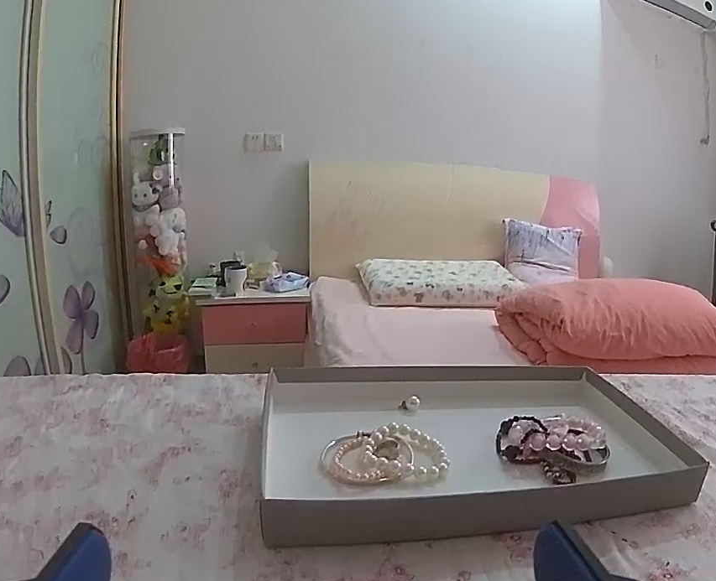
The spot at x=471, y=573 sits 0.25 m from the camera.
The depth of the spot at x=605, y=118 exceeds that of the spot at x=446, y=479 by 2.14 m.
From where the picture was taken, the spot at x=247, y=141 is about 2.27 m away.
